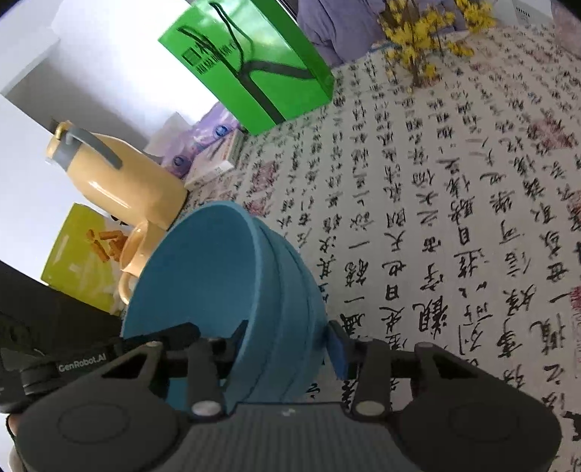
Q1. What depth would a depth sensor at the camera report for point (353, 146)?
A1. 0.331 meters.

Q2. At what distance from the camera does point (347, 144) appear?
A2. 0.341 meters.

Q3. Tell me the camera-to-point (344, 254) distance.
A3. 0.258 meters.

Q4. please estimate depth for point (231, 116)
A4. 0.519 meters.

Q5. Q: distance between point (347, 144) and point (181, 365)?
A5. 0.323 meters.

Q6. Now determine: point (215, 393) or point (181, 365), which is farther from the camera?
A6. Point (181, 365).

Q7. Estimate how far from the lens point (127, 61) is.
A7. 2.227 meters.

